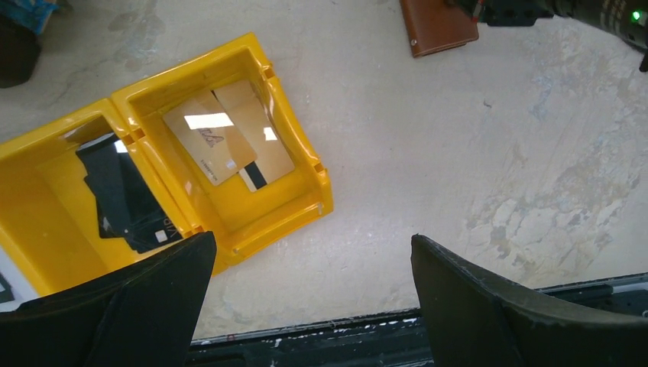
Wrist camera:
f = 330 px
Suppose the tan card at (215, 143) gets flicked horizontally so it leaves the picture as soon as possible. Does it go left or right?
Left
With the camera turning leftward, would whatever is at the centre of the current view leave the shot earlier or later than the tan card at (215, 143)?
Earlier
